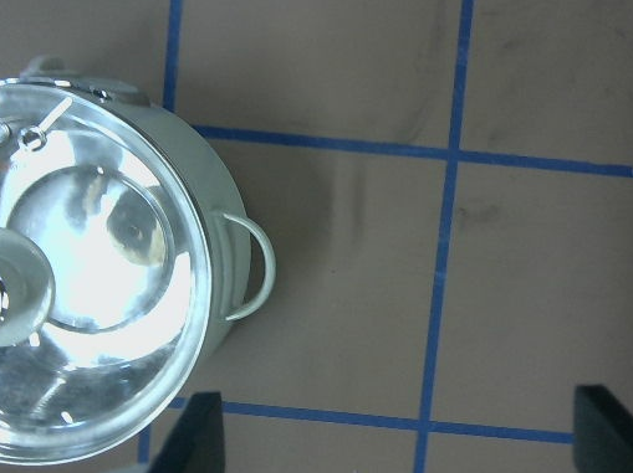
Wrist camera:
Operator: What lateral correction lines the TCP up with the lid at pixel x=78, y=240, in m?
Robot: 0.215 metres left
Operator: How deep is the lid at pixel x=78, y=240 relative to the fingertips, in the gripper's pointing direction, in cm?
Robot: 26.9 centimetres
